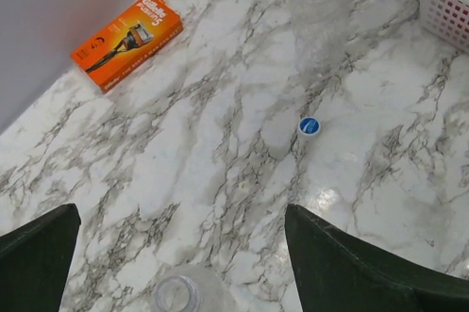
Looking at this photo, which direction (right or left) should the gripper shift to avoid the held bottle near (321, 22)? Answer: left
to bring the open bottle near (182, 309) to the held bottle near (321, 22), closer to camera or farther from camera? Answer: farther
To bring the open bottle near (182, 309) to the held bottle near (321, 22), should the robot move it toward the left or the right side of the image? Answer: right
